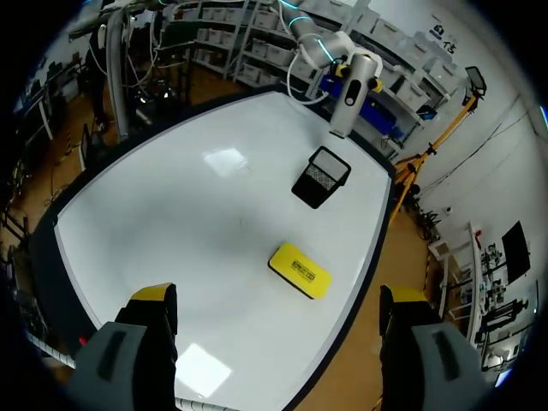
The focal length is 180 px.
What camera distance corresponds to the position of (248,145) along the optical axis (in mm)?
424

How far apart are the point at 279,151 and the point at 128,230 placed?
1.272ft

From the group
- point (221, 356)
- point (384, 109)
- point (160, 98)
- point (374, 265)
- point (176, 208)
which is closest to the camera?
point (221, 356)

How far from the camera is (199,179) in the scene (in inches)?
13.12

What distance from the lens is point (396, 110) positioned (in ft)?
5.160

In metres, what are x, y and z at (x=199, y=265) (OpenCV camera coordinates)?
(-0.126, 0.088, 0.258)

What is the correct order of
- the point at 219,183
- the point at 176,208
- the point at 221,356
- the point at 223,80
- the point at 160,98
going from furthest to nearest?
the point at 223,80
the point at 160,98
the point at 219,183
the point at 176,208
the point at 221,356

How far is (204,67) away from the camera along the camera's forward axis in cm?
225.6

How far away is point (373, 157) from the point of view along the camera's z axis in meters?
0.615

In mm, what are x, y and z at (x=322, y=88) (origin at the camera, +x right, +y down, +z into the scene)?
(456, -1251, 1530)

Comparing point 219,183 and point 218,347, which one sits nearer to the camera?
point 218,347

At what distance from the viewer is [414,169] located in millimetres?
1306

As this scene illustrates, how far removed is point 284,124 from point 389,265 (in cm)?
156.2

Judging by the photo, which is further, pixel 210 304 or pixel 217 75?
pixel 217 75

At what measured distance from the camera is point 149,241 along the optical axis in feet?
0.800

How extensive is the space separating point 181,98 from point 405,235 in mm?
2962

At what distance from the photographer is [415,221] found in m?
1.925

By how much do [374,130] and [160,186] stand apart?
217.7 cm

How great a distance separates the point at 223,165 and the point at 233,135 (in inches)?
4.33

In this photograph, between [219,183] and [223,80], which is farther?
[223,80]

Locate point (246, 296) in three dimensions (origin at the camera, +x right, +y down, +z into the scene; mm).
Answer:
(-51, 137, 258)

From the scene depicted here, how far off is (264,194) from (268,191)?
0.014m

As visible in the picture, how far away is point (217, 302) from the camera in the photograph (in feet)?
0.785
